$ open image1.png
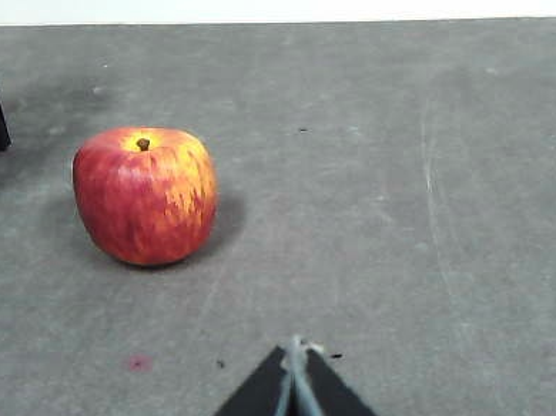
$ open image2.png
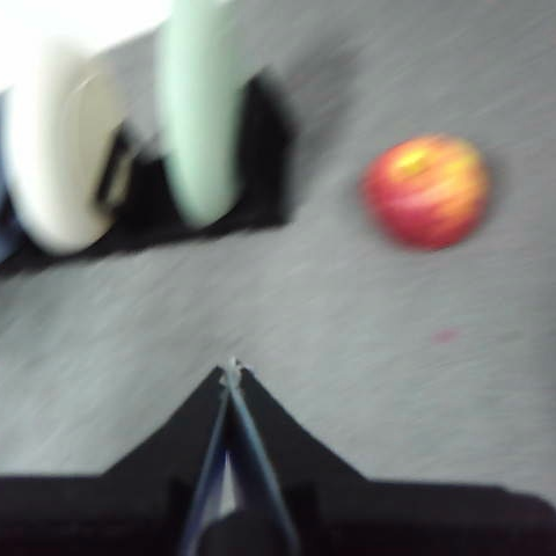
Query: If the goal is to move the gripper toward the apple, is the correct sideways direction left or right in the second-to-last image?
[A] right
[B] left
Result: B
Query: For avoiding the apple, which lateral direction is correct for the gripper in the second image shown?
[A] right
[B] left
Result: B
